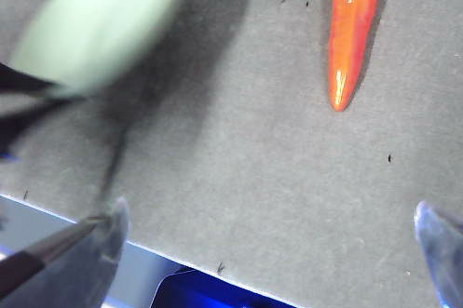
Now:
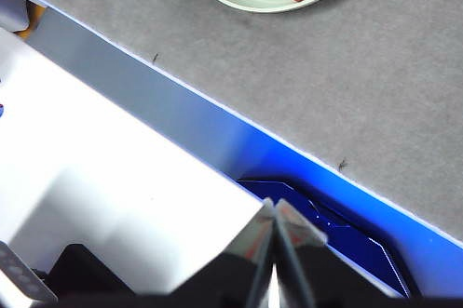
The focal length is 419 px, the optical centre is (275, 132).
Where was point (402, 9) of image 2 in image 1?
[248, 107]
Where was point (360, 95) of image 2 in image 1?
[225, 194]
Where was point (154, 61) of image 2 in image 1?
[25, 199]
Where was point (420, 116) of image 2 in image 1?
[281, 204]
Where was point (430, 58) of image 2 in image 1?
[280, 147]
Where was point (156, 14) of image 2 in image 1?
[22, 149]
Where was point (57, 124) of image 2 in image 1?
out of view
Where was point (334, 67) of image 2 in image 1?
[198, 171]
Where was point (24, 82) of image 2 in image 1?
out of view
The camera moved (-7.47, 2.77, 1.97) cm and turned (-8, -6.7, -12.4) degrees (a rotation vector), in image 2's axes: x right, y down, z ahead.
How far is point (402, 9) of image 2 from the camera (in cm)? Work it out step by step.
Match in image 1: (248, 107)
Lens distortion: small
With the camera's turn undone = (248, 107) rotated by (8, 6.7, 12.4) degrees = (309, 48)
Parallax in x = 309 - 402 = -93 px
Pixels from centre = 309 - 275 = 34 px
Depth = (focal length * move right - pixels from centre * move ahead) / parallax = (419 * (-7.47) - 34 * 1.97) / (-93) = (-3129.93 - 66.98) / (-93) = -3196.91 / (-93) = 34.4 cm
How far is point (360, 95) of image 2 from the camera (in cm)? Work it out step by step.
Match in image 1: (225, 194)
Lens distortion: small
With the camera's turn undone = (225, 194) rotated by (8, 6.7, 12.4) degrees = (269, 128)
Parallax in x = 269 - 360 = -91 px
Pixels from centre = 269 - 275 = -6 px
Depth = (focal length * move right - pixels from centre * move ahead) / parallax = (419 * (-7.47) - (-6) * 1.97) / (-91) = (-3129.93 - (-11.82)) / (-91) = -3118.11 / (-91) = 34.3 cm
